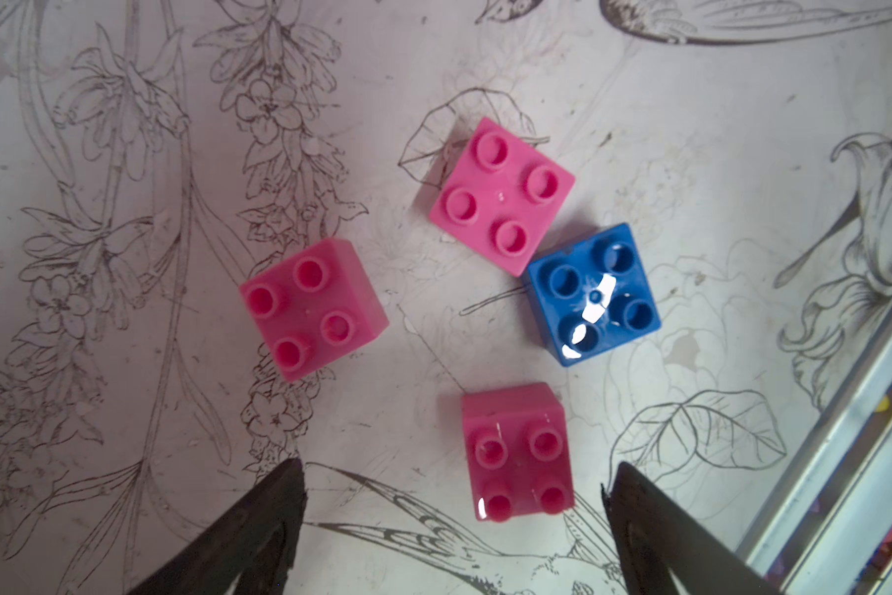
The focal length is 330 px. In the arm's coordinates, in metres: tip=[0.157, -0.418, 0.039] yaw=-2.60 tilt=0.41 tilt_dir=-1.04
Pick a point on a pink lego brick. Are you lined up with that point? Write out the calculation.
Pink lego brick: at (498, 203)
Where the gripper would land: (459, 462)
Error right in the picture ≈ 0.012 m
Error up in the picture ≈ 0.074 m
Picture right, in the arm's axes = (cos(yaw), sin(yaw)) = (cos(-2.60), sin(-2.60)) = (-0.857, -0.516)
Picture up, in the arm's axes = (-sin(yaw), cos(yaw)) = (0.516, -0.857)
Move = error right · picture right + error up · picture up = 0.012 · (-0.857, -0.516) + 0.074 · (0.516, -0.857) = (0.028, -0.070) m
Target = tip + move = (0.157, -0.418) + (0.028, -0.070) = (0.185, -0.488) m
Distance to move = √(0.028² + (-0.070)²) = 0.075 m
Lined up (within 0.02 m)? 0.075 ≥ 0.02, so no
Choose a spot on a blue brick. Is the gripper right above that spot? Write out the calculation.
Blue brick: at (588, 286)
Where the gripper would land: (459, 462)
Error right in the picture ≈ 0.038 m
Error up in the picture ≈ 0.051 m
Picture right, in the arm's axes = (cos(yaw), sin(yaw)) = (cos(-2.60), sin(-2.60)) = (-0.857, -0.516)
Picture up, in the arm's axes = (-sin(yaw), cos(yaw)) = (0.516, -0.857)
Move = error right · picture right + error up · picture up = 0.038 · (-0.857, -0.516) + 0.051 · (0.516, -0.857) = (-0.006, -0.063) m
Target = tip + move = (0.157, -0.418) + (-0.006, -0.063) = (0.151, -0.481) m
Distance to move = √((-0.006)² + (-0.063)²) = 0.063 m
Lined up (within 0.02 m)? 0.063 ≥ 0.02, so no
